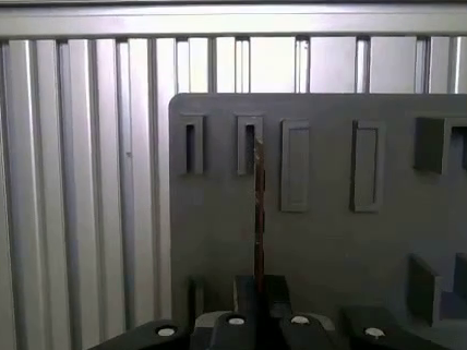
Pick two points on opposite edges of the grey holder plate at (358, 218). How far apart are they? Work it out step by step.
Real span: about 14.0 cm
Opposite edges: (339, 95), (339, 304)
Apparent span = 304 - 95 = 209 px
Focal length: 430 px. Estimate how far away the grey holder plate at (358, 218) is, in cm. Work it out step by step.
Distance from the camera = focal length * real span / apparent span = 430 * 14.0 / 209 = 28.8 cm
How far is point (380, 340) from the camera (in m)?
0.110
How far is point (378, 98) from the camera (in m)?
0.275
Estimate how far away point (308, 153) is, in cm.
27.3
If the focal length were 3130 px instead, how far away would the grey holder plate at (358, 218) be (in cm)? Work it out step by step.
Distance from the camera = focal length * real span / apparent span = 3130 * 14.0 / 209 = 209.7 cm
